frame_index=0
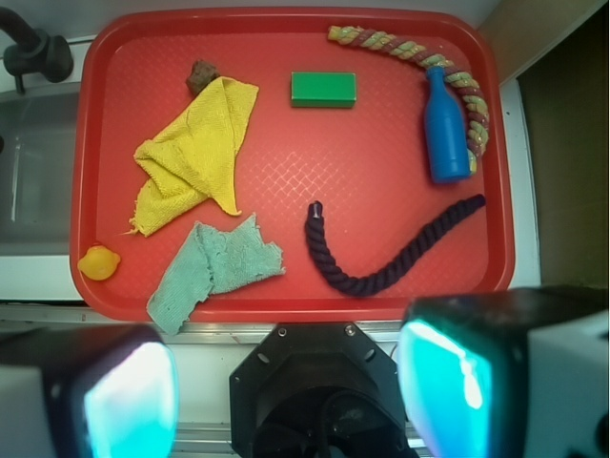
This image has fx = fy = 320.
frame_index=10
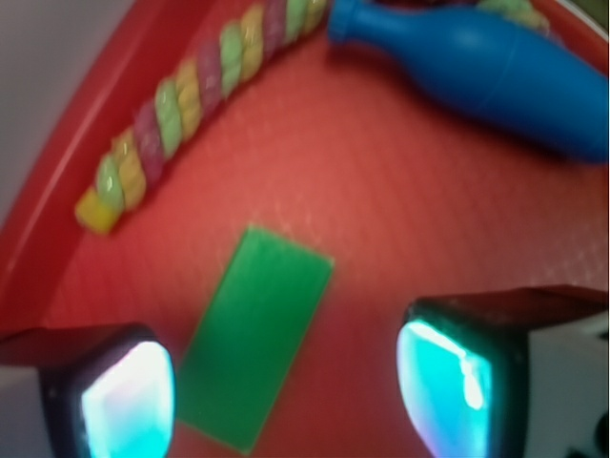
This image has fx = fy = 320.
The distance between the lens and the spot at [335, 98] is 12.0 centimeters.
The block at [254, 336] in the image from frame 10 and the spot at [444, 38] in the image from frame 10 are 11.4 centimeters apart.
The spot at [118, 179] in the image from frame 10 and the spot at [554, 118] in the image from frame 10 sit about 14.8 centimeters from each other.
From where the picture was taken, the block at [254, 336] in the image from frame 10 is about 10.5 centimeters away.
